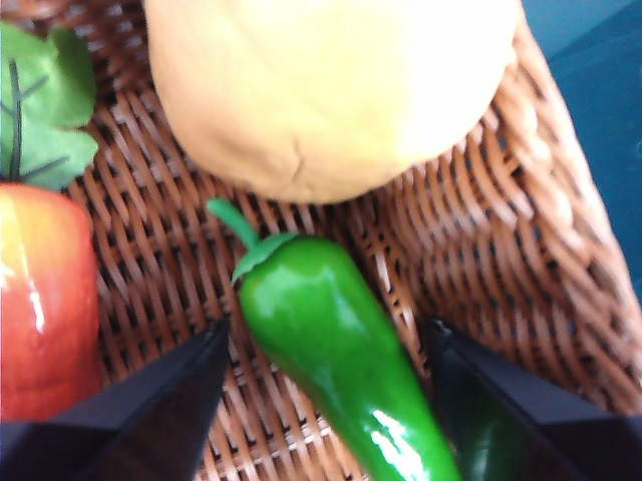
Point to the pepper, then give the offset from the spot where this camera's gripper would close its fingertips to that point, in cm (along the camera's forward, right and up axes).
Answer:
(336, 355), offset (-1.8, 0.2, -0.2)

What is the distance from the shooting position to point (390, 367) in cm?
11.7

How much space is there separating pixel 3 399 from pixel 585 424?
4.62 inches

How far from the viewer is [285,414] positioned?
14.5 centimetres

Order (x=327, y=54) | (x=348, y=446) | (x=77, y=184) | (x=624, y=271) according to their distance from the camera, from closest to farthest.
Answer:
(x=327, y=54), (x=624, y=271), (x=348, y=446), (x=77, y=184)

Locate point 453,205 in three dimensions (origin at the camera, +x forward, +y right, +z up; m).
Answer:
(0.118, 0.032, 0.009)

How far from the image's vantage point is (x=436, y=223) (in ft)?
0.413

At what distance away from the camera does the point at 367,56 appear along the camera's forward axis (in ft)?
0.246

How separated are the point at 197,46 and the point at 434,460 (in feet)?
0.356

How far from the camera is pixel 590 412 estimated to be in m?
0.080

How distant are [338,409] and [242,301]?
37mm

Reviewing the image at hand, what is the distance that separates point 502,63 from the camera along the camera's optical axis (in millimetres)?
88

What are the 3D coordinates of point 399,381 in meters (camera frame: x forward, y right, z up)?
(0.116, 0.018, -0.036)

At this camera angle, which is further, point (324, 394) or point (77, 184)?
point (77, 184)

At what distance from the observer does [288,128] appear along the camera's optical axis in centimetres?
8.4

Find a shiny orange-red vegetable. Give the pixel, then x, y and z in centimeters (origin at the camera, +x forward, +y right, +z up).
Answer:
[40, 302], at (10.7, -6.7, -1.4)

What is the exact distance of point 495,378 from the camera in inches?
3.68

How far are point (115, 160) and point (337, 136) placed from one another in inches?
3.61

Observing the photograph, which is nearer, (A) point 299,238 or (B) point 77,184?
(A) point 299,238
